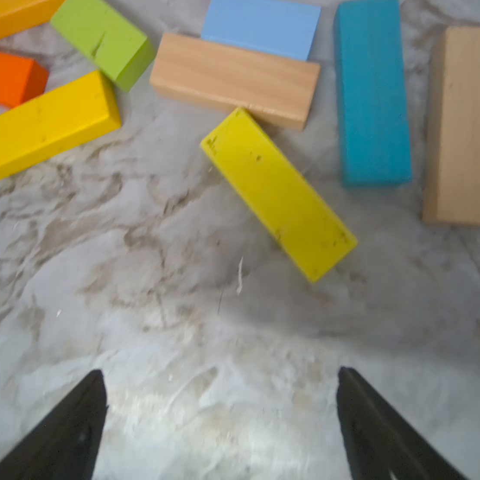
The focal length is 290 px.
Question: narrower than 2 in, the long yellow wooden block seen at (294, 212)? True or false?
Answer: True.

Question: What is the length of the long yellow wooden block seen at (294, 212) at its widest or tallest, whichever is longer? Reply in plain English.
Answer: Around 3.5 in, longest side.

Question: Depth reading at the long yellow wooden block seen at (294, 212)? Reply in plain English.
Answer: It's roughly 5.7 in from the lens.

